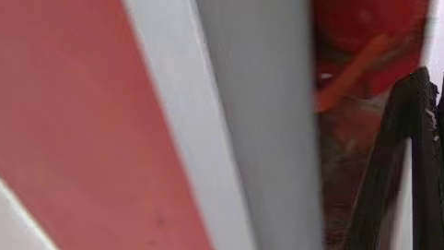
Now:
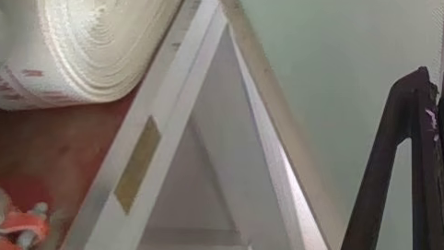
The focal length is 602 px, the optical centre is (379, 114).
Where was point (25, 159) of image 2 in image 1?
hidden
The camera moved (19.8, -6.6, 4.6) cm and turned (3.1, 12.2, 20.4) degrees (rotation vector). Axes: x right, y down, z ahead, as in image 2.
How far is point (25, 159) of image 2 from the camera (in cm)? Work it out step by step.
Match in image 1: hidden, so can't triangulate
Estimated depth: about 53.1 cm
